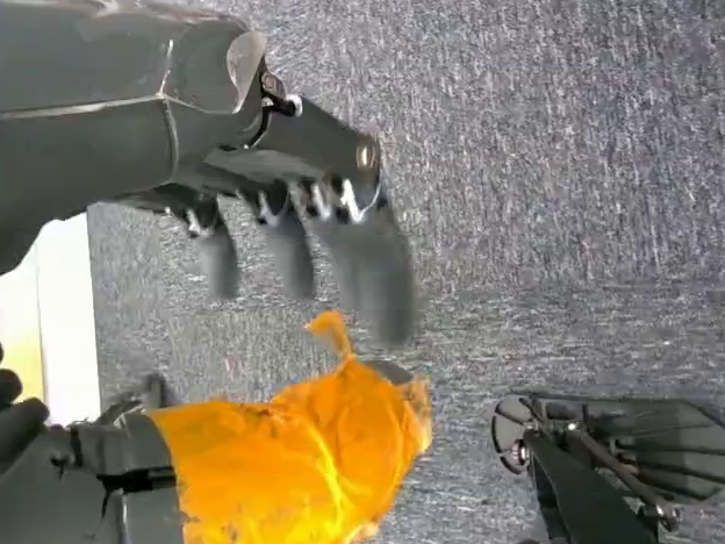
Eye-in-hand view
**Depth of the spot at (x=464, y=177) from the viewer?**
62.7 cm

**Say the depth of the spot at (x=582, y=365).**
55.9 cm

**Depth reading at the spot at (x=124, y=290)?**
117.0 cm

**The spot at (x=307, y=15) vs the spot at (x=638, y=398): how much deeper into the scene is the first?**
23.2 cm

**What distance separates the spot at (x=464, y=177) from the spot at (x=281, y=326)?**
40.0 cm

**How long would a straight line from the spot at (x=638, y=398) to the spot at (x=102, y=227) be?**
119.0 cm

